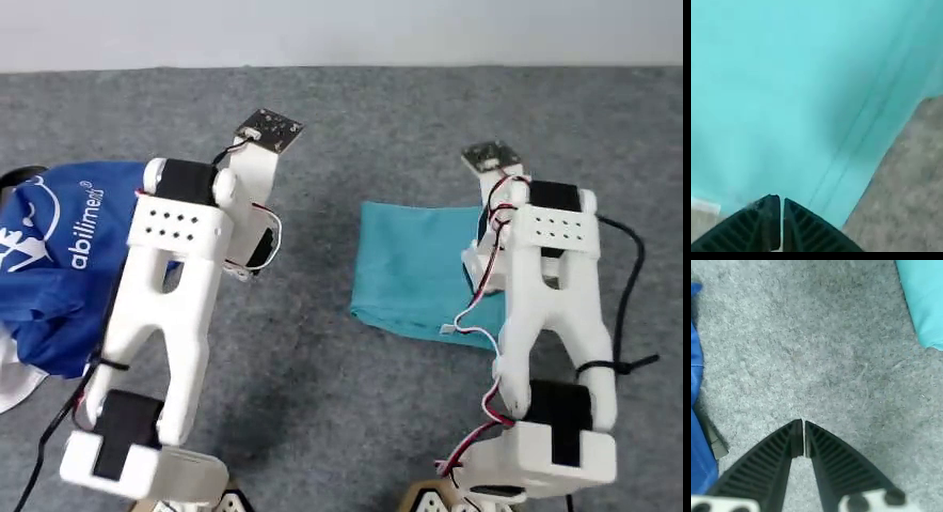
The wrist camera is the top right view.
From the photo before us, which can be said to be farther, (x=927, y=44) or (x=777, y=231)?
(x=927, y=44)

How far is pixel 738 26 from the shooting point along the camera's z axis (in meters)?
0.147

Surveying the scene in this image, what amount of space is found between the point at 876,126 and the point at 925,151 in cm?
3.4

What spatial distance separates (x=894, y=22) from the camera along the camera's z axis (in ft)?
0.496

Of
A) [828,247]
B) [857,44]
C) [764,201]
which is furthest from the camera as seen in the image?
[857,44]

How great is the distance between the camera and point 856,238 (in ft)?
0.651

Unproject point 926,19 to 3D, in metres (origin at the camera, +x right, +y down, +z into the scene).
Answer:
(0.044, -0.043, 0.151)

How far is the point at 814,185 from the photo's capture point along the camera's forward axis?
6.78 inches

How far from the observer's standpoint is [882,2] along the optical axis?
14.8cm

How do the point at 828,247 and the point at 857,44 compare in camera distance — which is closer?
the point at 828,247

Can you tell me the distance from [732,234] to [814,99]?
0.073m

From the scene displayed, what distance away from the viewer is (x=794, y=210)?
124 millimetres

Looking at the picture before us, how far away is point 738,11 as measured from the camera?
0.146 metres

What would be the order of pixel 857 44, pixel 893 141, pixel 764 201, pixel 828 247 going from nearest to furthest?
pixel 828 247, pixel 764 201, pixel 857 44, pixel 893 141

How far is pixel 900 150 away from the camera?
182mm

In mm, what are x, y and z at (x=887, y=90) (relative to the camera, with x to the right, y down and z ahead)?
(31, -15, 160)

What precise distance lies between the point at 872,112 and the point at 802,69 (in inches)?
1.46

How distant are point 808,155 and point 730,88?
0.047 m

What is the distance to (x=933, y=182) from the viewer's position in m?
0.189

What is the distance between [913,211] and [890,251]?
0.028m

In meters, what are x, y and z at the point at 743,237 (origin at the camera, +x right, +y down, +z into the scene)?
(-0.022, 0.034, 0.108)

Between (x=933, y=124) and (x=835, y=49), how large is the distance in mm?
63

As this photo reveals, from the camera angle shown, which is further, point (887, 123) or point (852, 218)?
point (852, 218)
